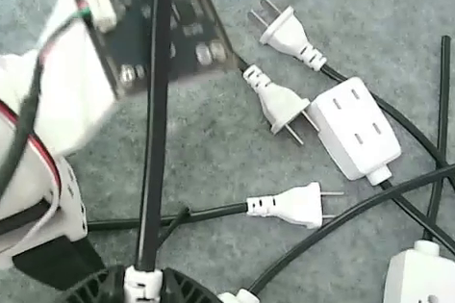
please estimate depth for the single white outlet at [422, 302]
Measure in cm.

Close to 21.3 cm.

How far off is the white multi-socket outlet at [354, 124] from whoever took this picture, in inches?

Estimated at 9.1 in.

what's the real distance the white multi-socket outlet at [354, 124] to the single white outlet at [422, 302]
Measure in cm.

Close to 9.6 cm.

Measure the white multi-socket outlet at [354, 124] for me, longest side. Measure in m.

It's 0.058 m long.

